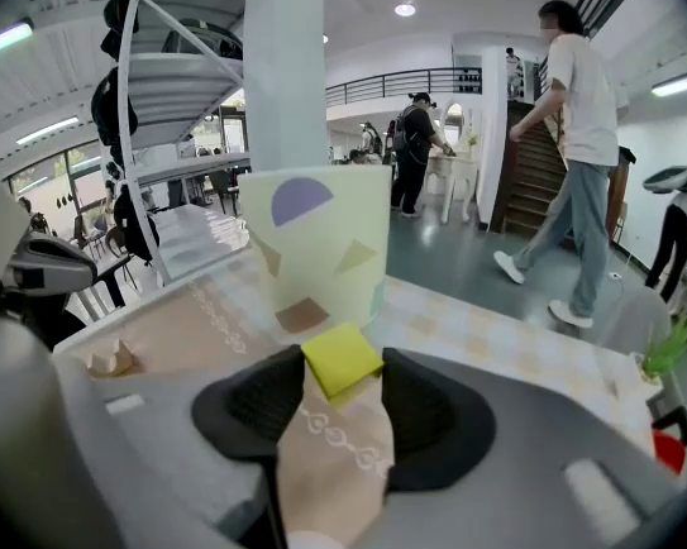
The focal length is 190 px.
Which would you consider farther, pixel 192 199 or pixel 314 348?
pixel 192 199

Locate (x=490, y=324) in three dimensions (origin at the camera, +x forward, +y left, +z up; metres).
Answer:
(0.230, -0.206, -0.075)

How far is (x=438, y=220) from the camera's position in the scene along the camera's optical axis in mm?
2233

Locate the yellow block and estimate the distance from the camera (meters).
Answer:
(340, 357), 0.099 meters

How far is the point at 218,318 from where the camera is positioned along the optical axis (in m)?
0.257

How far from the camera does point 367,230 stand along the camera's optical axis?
173 millimetres

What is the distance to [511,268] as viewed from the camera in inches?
49.67

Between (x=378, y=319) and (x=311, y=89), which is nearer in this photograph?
(x=378, y=319)

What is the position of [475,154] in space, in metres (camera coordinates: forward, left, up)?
(1.764, -1.601, 1.408)

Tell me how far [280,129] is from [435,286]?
1.203 meters

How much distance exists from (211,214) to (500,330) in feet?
6.158

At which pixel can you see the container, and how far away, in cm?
[316,246], 16.2 cm

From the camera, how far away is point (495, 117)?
4.334 ft

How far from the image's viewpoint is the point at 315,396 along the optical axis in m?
0.172

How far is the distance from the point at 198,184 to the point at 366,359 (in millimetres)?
5080

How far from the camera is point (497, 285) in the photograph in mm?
1147

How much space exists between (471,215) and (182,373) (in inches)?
124.61

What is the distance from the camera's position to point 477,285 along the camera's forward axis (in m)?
1.168

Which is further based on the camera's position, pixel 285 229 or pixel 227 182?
pixel 227 182
